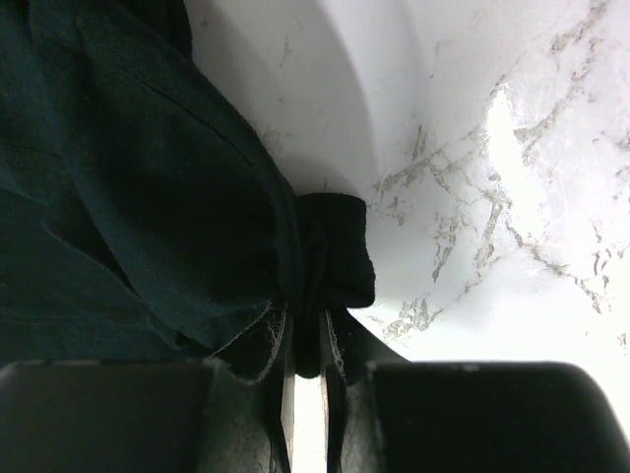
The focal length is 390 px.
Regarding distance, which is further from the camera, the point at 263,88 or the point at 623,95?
the point at 263,88

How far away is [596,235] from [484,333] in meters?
0.050

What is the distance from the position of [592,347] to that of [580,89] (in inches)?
3.42

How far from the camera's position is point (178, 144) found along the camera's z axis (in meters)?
0.129

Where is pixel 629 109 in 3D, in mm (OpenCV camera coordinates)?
(84, -34, 101)

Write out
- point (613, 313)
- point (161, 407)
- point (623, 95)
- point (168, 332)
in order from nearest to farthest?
point (161, 407), point (623, 95), point (613, 313), point (168, 332)

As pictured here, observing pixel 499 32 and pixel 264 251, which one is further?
pixel 264 251

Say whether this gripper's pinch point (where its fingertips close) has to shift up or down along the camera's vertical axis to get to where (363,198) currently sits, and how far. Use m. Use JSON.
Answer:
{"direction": "up", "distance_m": 0.034}

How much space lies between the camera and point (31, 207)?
159 mm

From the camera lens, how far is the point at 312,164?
0.131 metres

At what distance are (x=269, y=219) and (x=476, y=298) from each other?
7.8cm

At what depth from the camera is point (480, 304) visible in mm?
136

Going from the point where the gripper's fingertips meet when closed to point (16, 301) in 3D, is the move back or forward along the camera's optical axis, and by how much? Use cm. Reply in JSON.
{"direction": "forward", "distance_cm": 3.5}

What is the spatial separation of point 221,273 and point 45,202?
0.082 meters

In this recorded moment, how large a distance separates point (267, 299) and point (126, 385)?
106 mm

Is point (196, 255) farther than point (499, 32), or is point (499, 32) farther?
point (196, 255)

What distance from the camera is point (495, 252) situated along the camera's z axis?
0.127 m

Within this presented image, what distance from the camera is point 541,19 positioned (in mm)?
98

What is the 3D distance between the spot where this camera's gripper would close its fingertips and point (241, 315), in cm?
2.9

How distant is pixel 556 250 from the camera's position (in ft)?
0.397

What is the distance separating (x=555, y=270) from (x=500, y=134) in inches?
1.93

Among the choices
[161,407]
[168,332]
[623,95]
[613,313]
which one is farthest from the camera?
[168,332]

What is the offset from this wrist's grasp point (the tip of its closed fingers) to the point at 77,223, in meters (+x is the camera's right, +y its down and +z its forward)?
(-0.093, -0.026, 0.005)

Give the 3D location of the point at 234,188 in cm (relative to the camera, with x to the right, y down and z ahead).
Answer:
(-2.7, -1.7, 13.5)

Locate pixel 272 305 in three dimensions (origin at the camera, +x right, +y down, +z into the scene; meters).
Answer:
(-0.012, 0.021, 0.117)

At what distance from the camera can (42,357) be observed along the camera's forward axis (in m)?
0.203

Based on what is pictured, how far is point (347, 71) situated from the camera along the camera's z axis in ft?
0.380
